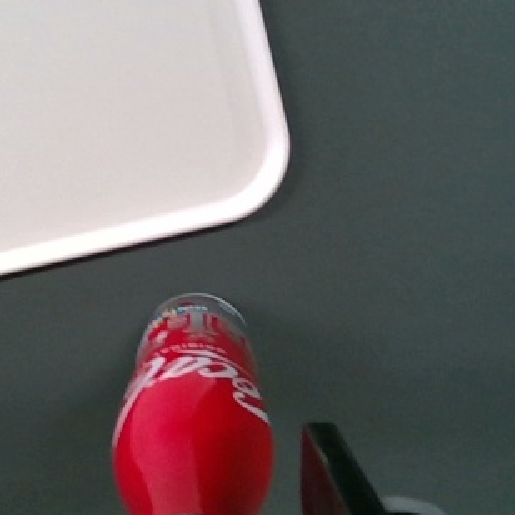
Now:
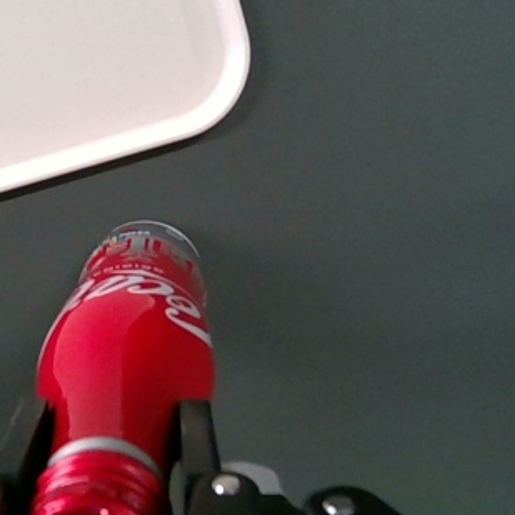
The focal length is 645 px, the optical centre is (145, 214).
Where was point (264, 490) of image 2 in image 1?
on the gripper
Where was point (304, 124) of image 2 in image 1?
[338, 212]
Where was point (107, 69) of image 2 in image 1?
[159, 155]
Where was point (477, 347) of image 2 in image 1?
[499, 429]
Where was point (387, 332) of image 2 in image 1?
[412, 409]
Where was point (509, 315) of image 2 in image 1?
out of view
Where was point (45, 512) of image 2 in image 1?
moved
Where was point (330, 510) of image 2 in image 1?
on the gripper
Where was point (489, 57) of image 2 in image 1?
out of view
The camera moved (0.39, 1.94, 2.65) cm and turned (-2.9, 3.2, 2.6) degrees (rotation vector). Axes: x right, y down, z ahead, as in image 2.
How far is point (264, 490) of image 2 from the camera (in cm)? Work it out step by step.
Match in image 1: it moves with the camera, so can't triangulate
Depth ≈ 11.6 cm
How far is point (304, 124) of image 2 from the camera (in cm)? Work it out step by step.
Match in image 1: (338, 212)
Lens distortion: small
Without the rotation = (338, 212) rotated by (2.9, -3.2, -2.6) degrees = (299, 172)
Shift in y = 172 − 124 = 48 px
Pixels from centre = 172 − 214 = -42 px
Depth = (focal length × move down − pixels from centre × move ahead) ÷ shift = (645 × 1.94 − (-42) × 2.65) ÷ 48 = (1251.3 − (-111.3)) ÷ 48 = 1362.6 ÷ 48 = 28.4 cm
